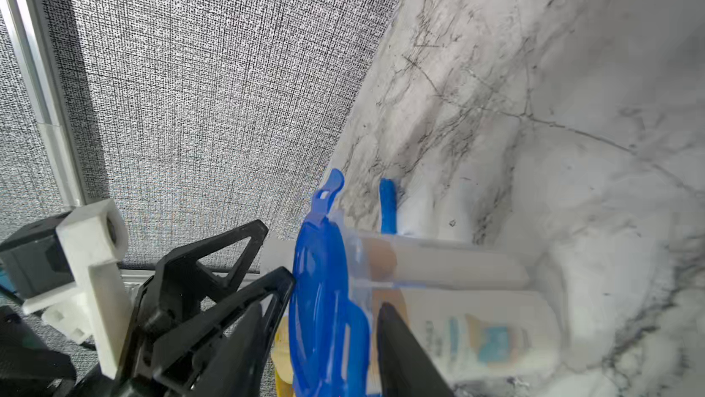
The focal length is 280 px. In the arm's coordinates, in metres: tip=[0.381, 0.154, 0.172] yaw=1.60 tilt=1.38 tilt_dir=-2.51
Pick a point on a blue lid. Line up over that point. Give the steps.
Blue lid: at (324, 311)
Spot straight below the gripper: (631, 323)
Offset right in the picture ~ -0.018 m
Offset up in the picture ~ 0.004 m
Picture right, in the arm's axes = (cos(yaw), sin(yaw)) = (cos(1.60), sin(1.60)) = (-0.029, 1.000)
Picture up, in the arm's axes = (-sin(yaw), cos(yaw)) = (-1.000, -0.029)
Move = offset right * picture right + offset up * picture up = -0.018 * (-0.029, 1.000) + 0.004 * (-1.000, -0.029) = (-0.003, -0.018) m
New position = tip + move = (0.381, 0.154) + (-0.003, -0.018) = (0.378, 0.136) m
Length of the move = sqrt((-0.003)**2 + (-0.018)**2) = 0.018 m
Lined up before the move (within 0.02 m)? 0.018 < 0.02, so yes
